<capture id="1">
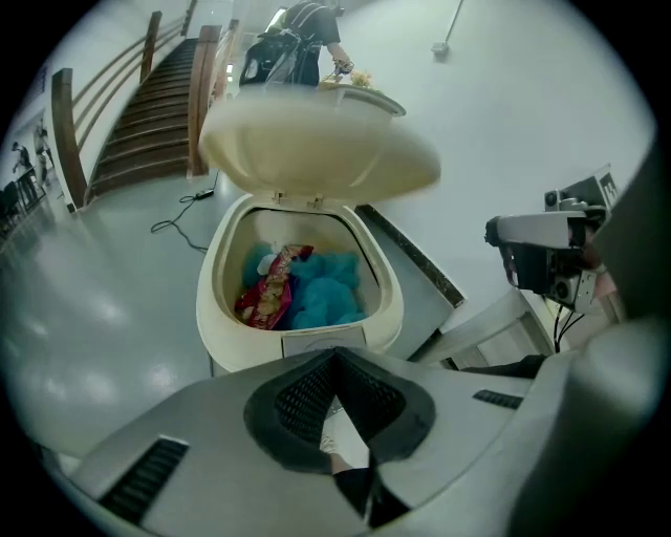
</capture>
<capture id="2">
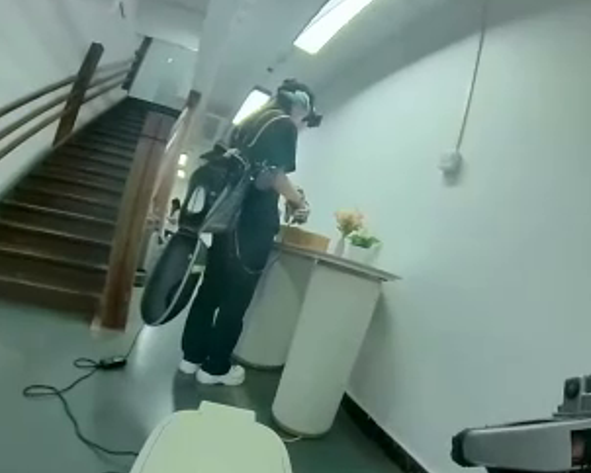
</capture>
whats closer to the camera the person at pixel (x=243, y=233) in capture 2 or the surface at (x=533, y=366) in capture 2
The surface at (x=533, y=366) in capture 2 is nearer.

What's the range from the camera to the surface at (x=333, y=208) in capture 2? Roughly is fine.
Its depth is about 235 cm.

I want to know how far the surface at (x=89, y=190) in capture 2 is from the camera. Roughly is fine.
About 281 cm from the camera.

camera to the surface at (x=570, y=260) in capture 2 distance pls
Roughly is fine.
74 cm or so.

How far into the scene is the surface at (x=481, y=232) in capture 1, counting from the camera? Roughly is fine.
65 cm.

